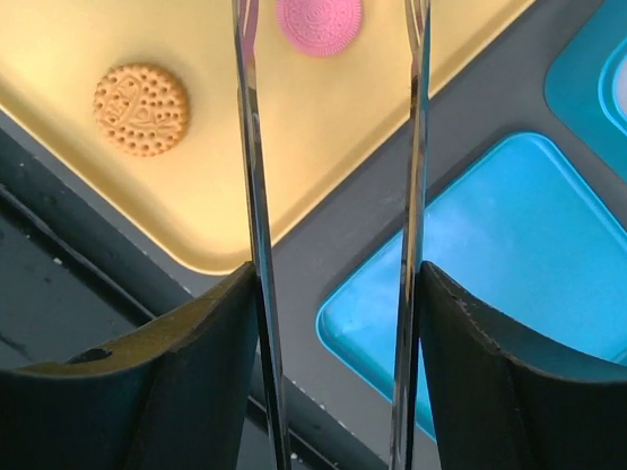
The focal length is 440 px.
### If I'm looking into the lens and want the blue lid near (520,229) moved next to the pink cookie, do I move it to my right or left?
Right

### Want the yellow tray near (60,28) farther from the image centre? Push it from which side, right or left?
Right

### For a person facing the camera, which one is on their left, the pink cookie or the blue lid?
The blue lid

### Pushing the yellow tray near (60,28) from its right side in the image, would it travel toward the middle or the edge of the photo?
The edge

